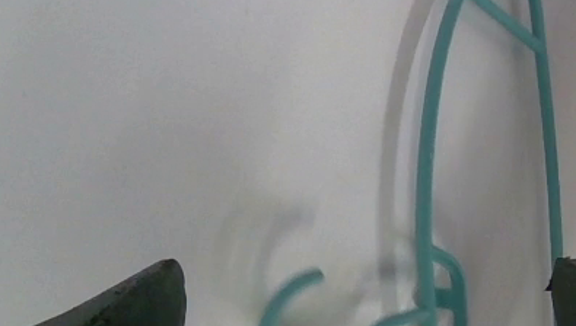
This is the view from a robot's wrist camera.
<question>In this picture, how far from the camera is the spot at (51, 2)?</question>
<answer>23.6 centimetres</answer>
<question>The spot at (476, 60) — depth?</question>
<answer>31.6 centimetres</answer>
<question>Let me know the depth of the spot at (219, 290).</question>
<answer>26.3 centimetres</answer>
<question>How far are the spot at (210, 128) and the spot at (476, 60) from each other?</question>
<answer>14.4 centimetres</answer>
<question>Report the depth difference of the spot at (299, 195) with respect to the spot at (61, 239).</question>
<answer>3.8 centimetres</answer>
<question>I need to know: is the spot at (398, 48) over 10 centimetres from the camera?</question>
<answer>yes</answer>
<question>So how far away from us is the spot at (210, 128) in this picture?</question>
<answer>26.0 centimetres</answer>
